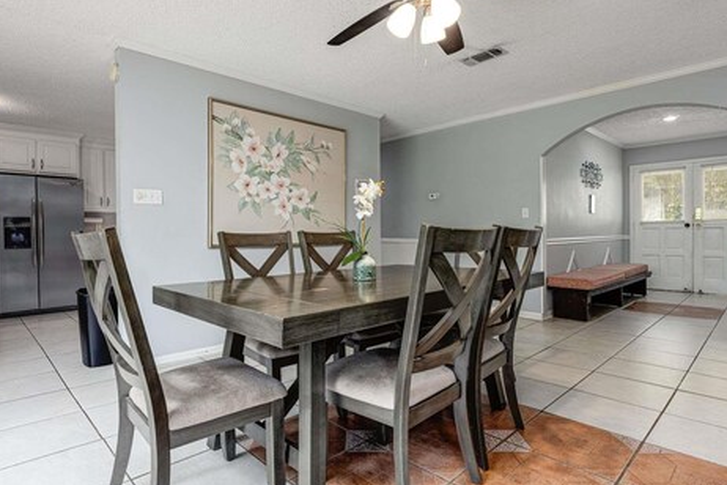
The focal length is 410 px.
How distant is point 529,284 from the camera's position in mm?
2300

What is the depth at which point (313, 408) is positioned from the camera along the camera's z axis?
1.36 metres

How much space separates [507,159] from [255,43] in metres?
3.35

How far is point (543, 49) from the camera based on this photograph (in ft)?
11.3

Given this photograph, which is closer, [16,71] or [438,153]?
[16,71]

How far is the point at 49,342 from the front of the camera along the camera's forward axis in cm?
372

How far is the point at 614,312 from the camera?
5293 millimetres

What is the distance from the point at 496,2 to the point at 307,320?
2.54 meters

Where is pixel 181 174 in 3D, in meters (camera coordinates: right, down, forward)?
(-1.55, -0.58, 3.37)

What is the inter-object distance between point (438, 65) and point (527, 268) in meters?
2.44

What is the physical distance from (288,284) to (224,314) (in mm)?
687

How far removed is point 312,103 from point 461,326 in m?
3.47

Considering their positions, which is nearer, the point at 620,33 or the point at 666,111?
the point at 620,33

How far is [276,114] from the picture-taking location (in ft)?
13.2

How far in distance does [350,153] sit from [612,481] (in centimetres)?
388

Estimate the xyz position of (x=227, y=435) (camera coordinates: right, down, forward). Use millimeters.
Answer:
(-623, 873, 1802)

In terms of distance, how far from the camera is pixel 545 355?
3477 millimetres

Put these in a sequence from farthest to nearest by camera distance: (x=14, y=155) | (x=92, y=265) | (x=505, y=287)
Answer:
1. (x=14, y=155)
2. (x=505, y=287)
3. (x=92, y=265)

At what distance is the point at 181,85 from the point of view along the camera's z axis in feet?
11.0

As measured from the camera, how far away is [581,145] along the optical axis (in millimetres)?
6225

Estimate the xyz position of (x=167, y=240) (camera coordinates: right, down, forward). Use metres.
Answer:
(-1.65, -0.02, 3.32)

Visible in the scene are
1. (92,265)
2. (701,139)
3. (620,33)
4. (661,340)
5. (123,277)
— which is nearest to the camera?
(123,277)

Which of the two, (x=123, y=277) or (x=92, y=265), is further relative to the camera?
(x=92, y=265)
